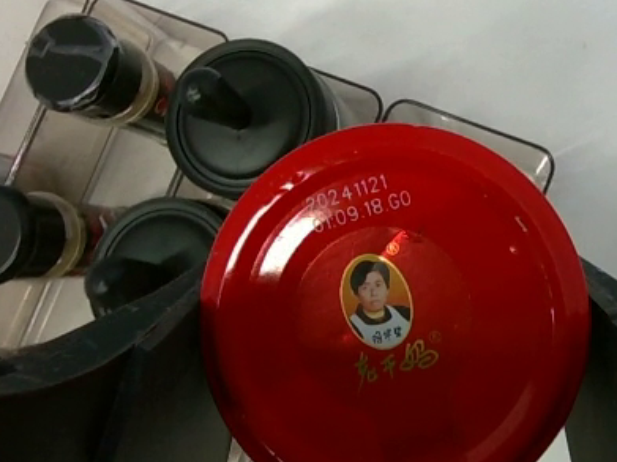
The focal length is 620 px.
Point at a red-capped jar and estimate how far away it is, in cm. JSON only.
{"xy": [396, 295], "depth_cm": 10.1}
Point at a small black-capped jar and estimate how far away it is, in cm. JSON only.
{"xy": [81, 70], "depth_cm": 24.3}
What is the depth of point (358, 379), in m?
0.10
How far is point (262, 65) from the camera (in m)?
0.23
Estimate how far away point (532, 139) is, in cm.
32.5
